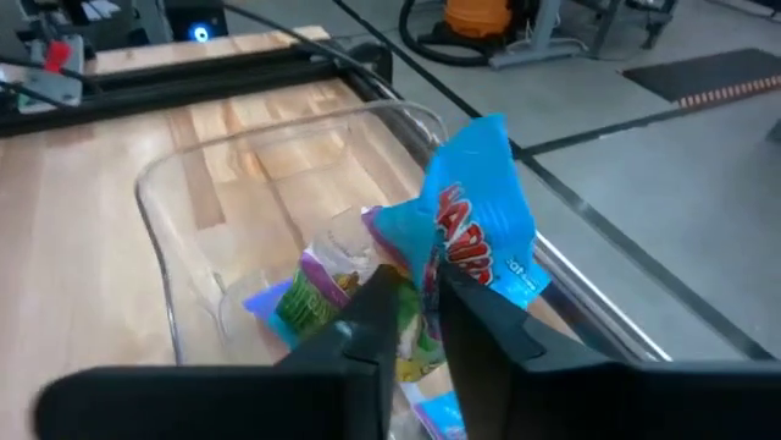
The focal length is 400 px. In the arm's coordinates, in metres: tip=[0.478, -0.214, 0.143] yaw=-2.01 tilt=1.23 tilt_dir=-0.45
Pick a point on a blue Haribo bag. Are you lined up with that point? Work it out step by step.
Blue Haribo bag: at (478, 226)
Going straight down, the gripper lands: below the image
Offset right in the image ≈ 0.013 m
Offset up in the image ≈ 0.007 m
Image right, in the arm's axes = (cos(yaw), sin(yaw)) = (cos(-2.01), sin(-2.01)) = (-0.425, -0.905)
Image up, in the arm's axes = (-sin(yaw), cos(yaw)) = (0.905, -0.425)
Move = offset right × image right + offset up × image up = 0.013 × (-0.425, -0.905) + 0.007 × (0.905, -0.425) = (0.001, -0.015) m
Target = tip + move = (0.478, -0.214) + (0.001, -0.015) = (0.479, -0.229) m
Distance to move = √(0.001² + (-0.015)²) = 0.015 m
Lined up (within 0.02 m)? 0.015 < 0.02, so yes
